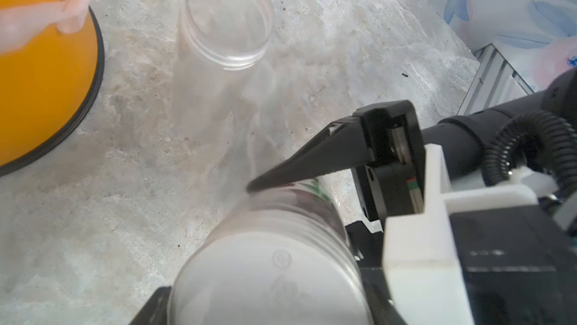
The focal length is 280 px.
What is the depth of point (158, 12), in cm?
32.5
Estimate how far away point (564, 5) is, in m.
0.45
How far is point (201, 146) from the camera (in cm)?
30.6
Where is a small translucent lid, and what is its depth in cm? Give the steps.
Pixel: (270, 314)
Edge pixels: (169, 305), (367, 305)
Size in the image = 367 - 169 = 198 px
Actual size ≈ 5.9 cm
Distance = focal length * actual size / size in the image = 280 * 5.9 / 198 = 8.3 cm
